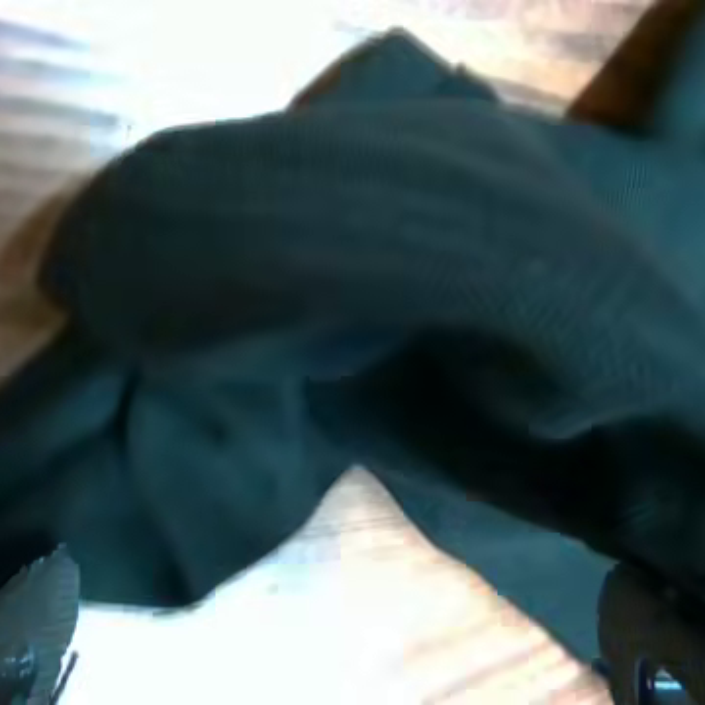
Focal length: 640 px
1. How far back from the lens is the black garment at (611, 375)? (Unit: inches) A rough figure will do.
4in
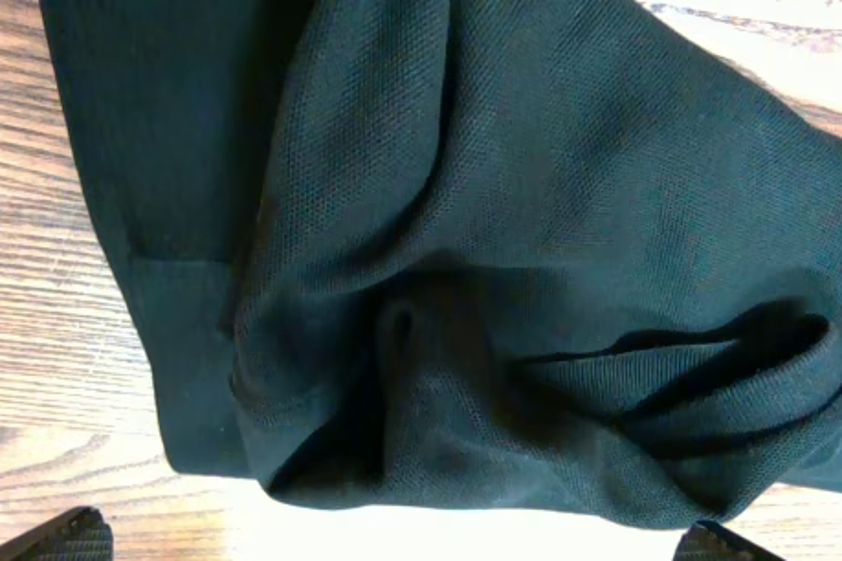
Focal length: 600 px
2. How far back from the lens is the black soft-fabric garment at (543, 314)? (Unit: inches) A rough figure will do.
7in
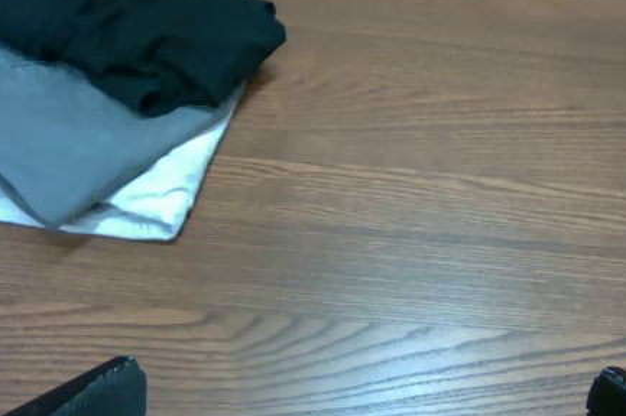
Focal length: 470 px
3. How far back from the lens is the black soft-fabric garment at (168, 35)? (Unit: inches) A rough figure will do.
16in
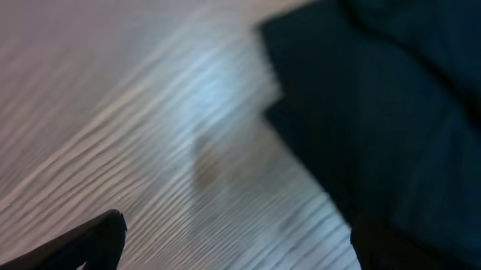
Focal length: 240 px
4. How far back from the lens is the black garment at (376, 58)? (Unit: inches) A rough figure will do.
7in
